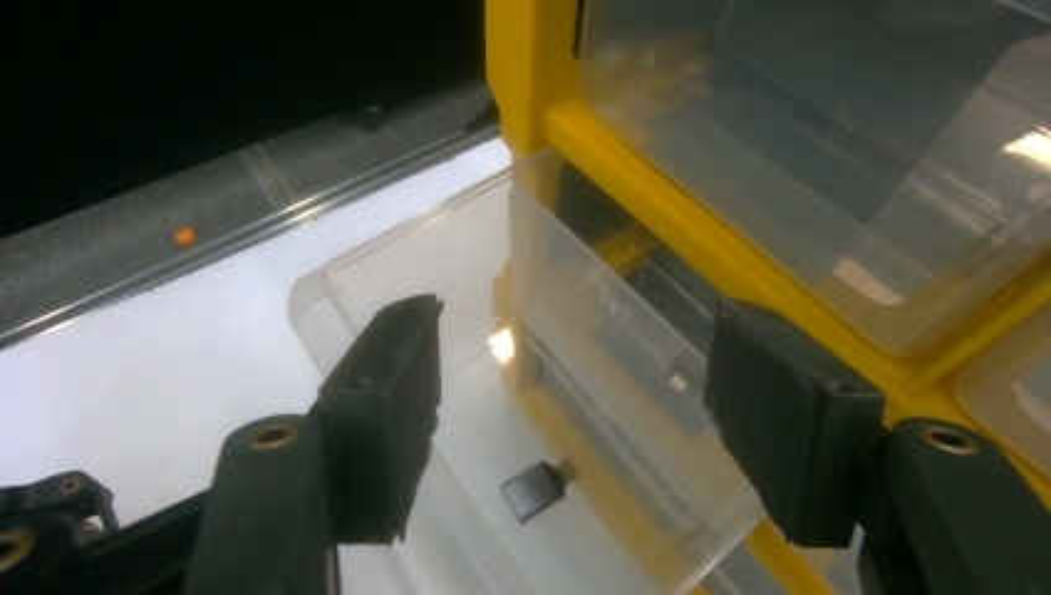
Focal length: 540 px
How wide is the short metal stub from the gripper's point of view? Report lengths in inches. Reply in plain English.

My estimate is 0.5 inches.

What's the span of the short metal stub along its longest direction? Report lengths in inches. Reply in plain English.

Roughly 1.0 inches.

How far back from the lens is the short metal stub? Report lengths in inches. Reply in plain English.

Approximately 7.3 inches.

